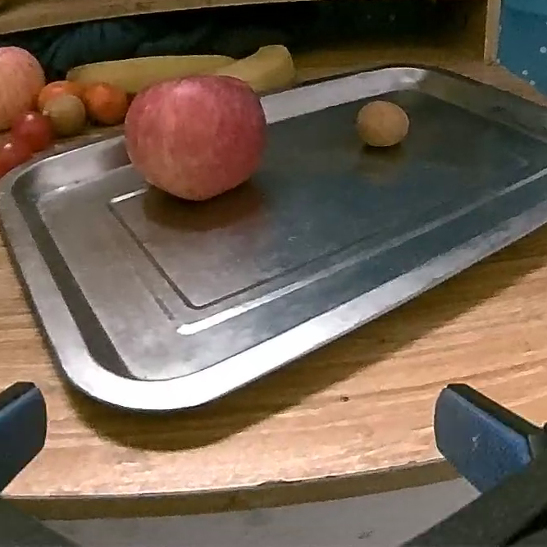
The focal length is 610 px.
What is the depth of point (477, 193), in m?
0.28
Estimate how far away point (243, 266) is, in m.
0.24
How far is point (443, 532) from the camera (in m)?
0.06
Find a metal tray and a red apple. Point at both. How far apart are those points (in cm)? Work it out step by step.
Metal tray: pixel (162, 303), depth ≈ 22.7 cm
Red apple: pixel (194, 133), depth ≈ 26.1 cm
Offset across the image ≈ 7.1 cm
Depth offset = 26.1 - 22.7 = 3.4 cm
Total distance = √(offset across the image² + depth offset²) = √(7.1² + 3.4²) = 7.9 cm
